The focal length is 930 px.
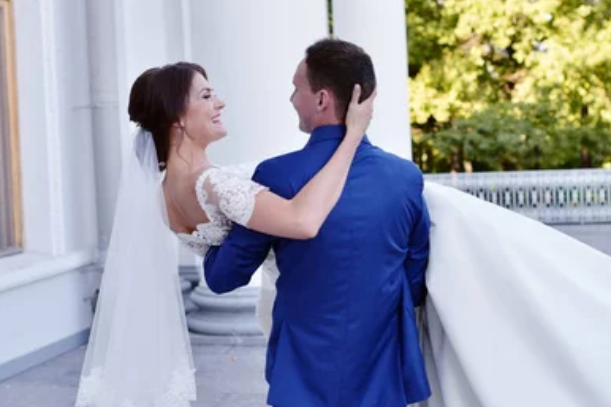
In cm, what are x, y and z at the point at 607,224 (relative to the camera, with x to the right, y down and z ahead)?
(585, 40, 1781)

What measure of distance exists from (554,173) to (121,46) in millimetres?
12487

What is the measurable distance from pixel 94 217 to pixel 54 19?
1.59 meters

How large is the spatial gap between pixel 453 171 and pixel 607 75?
401 centimetres

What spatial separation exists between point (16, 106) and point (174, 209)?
442 cm

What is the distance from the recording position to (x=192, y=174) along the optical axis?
2.94 meters

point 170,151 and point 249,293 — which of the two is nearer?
point 170,151

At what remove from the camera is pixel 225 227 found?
274 cm

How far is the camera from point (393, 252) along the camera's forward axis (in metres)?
2.68

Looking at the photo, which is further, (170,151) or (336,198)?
(170,151)

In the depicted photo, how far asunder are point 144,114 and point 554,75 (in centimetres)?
1709

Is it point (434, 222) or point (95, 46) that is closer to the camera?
point (434, 222)

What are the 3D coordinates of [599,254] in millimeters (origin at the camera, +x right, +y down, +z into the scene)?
(911, 157, 2853)

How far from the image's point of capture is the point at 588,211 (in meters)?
18.1

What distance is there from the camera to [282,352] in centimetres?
268

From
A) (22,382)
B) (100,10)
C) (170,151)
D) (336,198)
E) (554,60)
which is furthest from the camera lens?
(554,60)

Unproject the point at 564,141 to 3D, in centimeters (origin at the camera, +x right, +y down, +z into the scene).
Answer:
(570, -136, 2020)

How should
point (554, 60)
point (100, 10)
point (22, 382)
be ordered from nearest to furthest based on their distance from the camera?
point (22, 382) → point (100, 10) → point (554, 60)

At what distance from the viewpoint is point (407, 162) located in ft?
8.90

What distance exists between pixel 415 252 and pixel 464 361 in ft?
1.16

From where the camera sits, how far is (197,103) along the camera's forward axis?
9.59ft

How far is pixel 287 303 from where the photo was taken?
271 cm

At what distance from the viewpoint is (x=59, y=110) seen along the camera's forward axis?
23.5 ft
